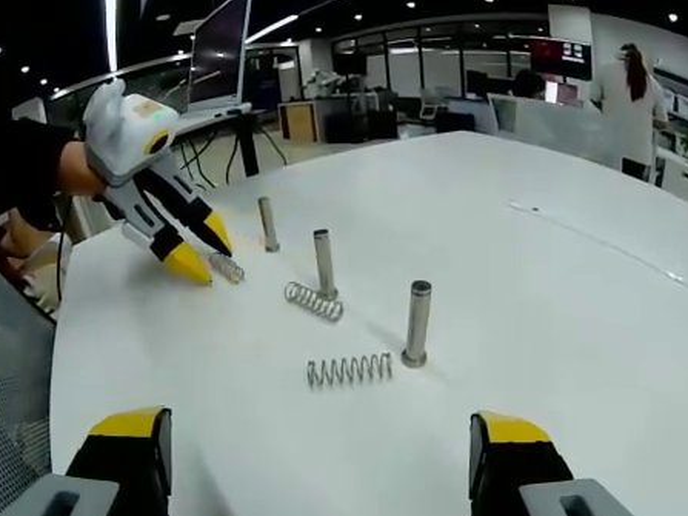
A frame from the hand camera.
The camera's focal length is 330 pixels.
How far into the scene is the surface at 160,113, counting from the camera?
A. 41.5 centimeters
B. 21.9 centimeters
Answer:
B
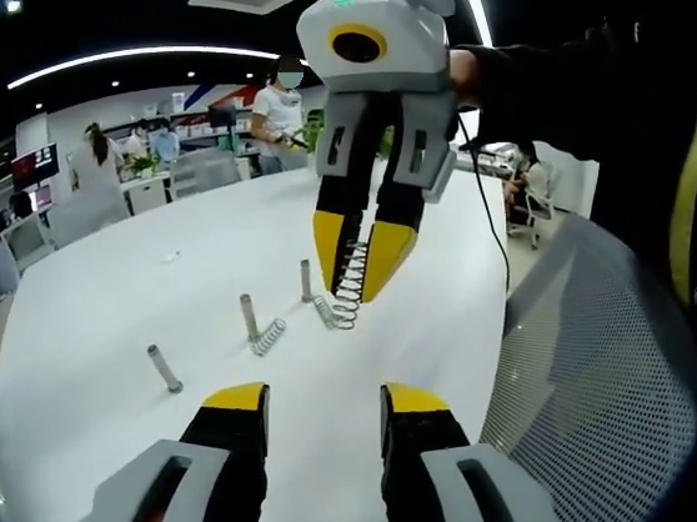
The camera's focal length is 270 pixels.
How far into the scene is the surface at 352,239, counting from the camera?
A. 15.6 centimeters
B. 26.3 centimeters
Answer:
A
